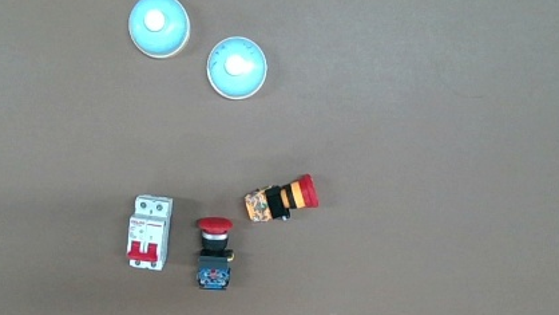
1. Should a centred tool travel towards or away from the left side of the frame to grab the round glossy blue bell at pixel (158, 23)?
towards
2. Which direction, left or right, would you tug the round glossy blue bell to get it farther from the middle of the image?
left
